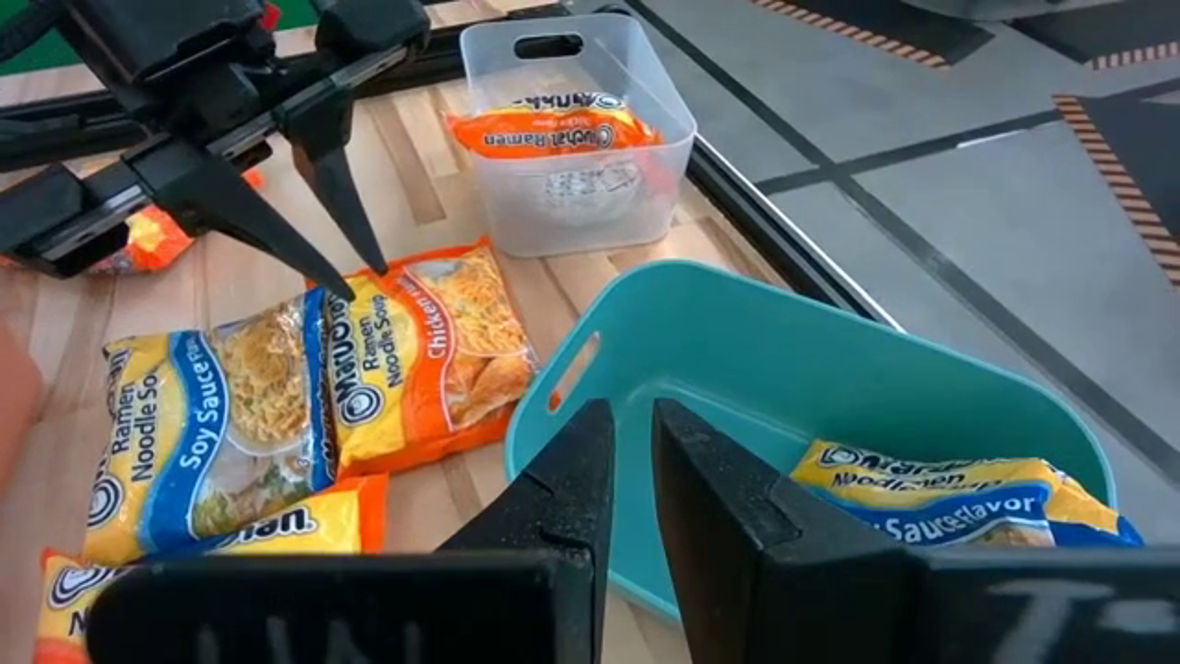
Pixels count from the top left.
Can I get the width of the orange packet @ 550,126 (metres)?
0.036

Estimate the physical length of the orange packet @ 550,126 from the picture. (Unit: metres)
0.108

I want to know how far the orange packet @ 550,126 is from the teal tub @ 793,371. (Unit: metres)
0.198

